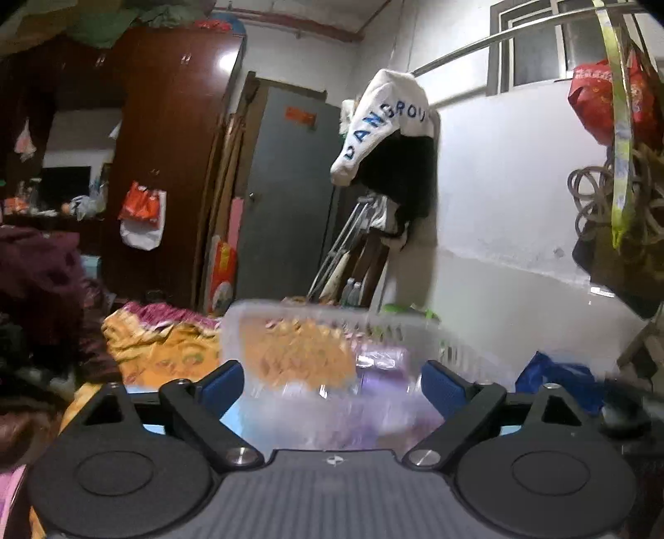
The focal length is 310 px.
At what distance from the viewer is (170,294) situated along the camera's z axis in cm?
211.9

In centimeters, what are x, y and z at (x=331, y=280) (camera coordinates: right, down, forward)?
(-0.5, -8.7, 188.0)

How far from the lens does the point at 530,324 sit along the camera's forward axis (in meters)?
0.792

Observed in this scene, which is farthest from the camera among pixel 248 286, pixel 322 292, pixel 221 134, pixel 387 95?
pixel 248 286

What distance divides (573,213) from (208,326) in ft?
4.232

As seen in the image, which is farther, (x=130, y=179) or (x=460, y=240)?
(x=130, y=179)

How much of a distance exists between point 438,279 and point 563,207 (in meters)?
0.636

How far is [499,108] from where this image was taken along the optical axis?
902 mm

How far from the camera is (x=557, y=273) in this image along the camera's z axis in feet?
2.332

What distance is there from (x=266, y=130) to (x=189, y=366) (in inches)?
85.74

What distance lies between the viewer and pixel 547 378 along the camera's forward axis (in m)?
0.652

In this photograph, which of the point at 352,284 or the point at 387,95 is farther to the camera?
the point at 352,284

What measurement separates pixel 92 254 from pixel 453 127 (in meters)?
2.541

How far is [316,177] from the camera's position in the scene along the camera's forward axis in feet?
8.490

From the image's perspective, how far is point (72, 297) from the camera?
22.89 inches

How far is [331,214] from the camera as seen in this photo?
2736 millimetres

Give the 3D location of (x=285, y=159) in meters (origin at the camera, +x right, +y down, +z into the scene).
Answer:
(-0.400, -1.154, 2.438)
